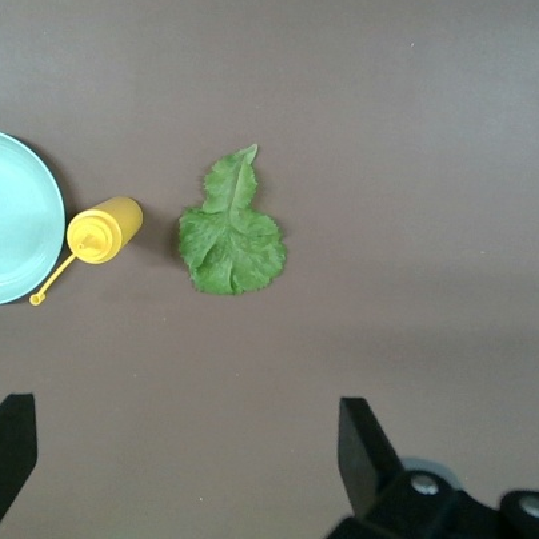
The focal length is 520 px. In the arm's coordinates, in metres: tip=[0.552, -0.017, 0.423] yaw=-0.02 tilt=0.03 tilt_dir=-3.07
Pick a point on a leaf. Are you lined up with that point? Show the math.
Leaf: at (232, 251)
Spot straight below the gripper: (223, 231)
Offset right in the image ≈ 0.010 m
Offset up in the image ≈ -0.024 m
Image right, in the arm's axes = (cos(yaw), sin(yaw)) = (cos(-0.02), sin(-0.02)) = (1.000, -0.020)
Image up, in the arm's axes = (-sin(yaw), cos(yaw)) = (0.020, 1.000)
Move = offset right * image right + offset up * image up = 0.010 * (1.000, -0.020) + (-0.024) * (0.020, 1.000) = (0.010, -0.024) m
Goal = tip + move = (0.552, -0.017) + (0.010, -0.024) = (0.562, -0.041) m
Length of the move = sqrt(0.010^2 + (-0.024)^2) = 0.026 m
Lined up (within 0.02 m)? 0.026 >= 0.02, so no
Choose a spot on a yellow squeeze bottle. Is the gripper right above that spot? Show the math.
Yellow squeeze bottle: at (103, 228)
Spot straight below the gripper: (223, 231)
Offset right in the image ≈ -0.097 m
Offset up in the image ≈ 0.022 m
Image right, in the arm's axes = (cos(yaw), sin(yaw)) = (cos(-0.02), sin(-0.02)) = (1.000, -0.020)
Image up, in the arm's axes = (-sin(yaw), cos(yaw)) = (0.020, 1.000)
Move = offset right * image right + offset up * image up = -0.097 * (1.000, -0.020) + 0.022 * (0.020, 1.000) = (-0.097, 0.024) m
Goal = tip + move = (0.552, -0.017) + (-0.097, 0.024) = (0.455, 0.007) m
Length of the move = sqrt((-0.097)^2 + 0.024^2) = 0.100 m
Lined up (within 0.02 m)? 0.100 >= 0.02, so no
